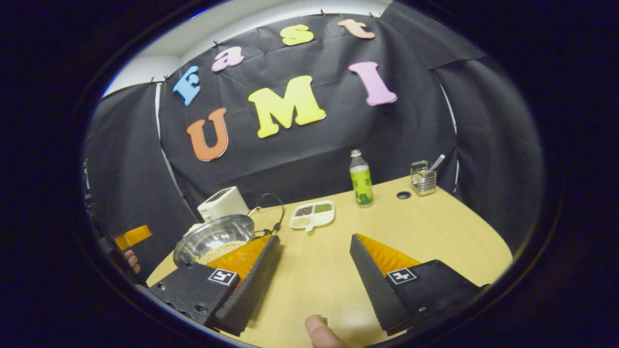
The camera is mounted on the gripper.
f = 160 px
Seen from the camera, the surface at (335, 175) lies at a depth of 776 millimeters.
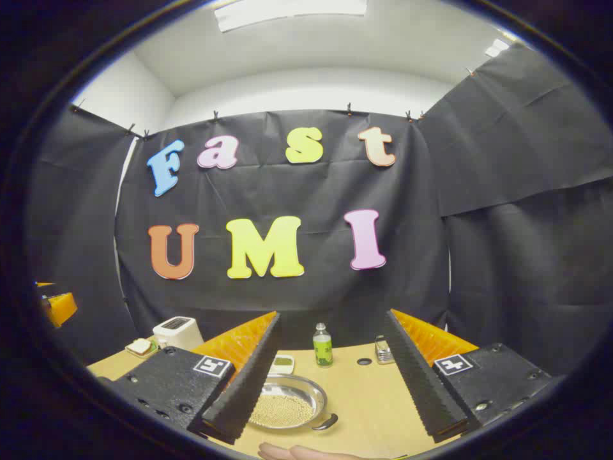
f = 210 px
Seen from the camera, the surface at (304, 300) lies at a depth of 881 millimeters.
